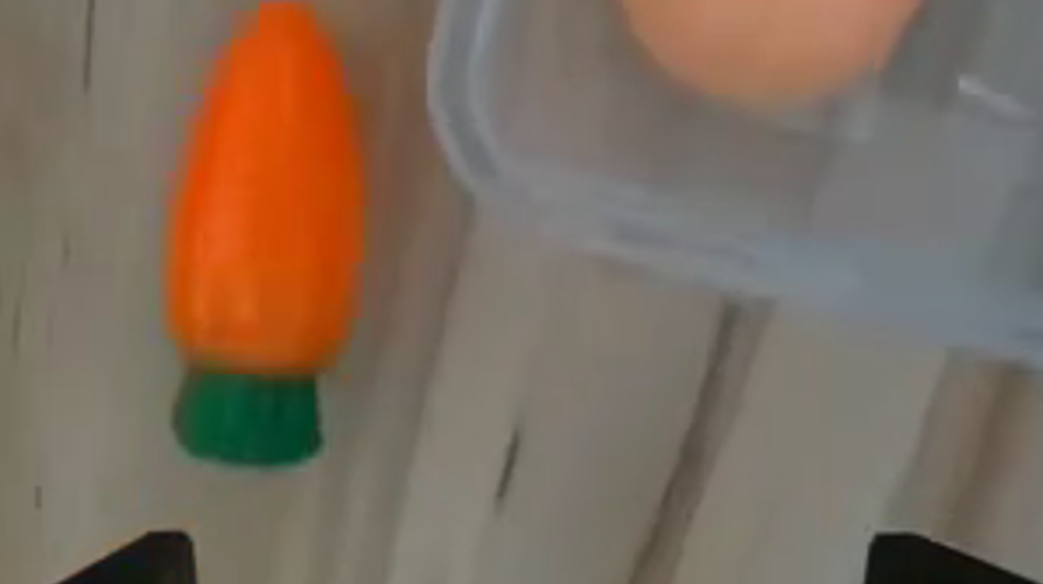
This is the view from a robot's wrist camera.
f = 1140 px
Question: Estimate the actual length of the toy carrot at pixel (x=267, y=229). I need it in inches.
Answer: Around 4 inches long.

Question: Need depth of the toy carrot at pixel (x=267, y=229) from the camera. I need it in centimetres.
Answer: About 22 centimetres from the camera.

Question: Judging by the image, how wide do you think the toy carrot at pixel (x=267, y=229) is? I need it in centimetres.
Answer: Maybe 4 centimetres.

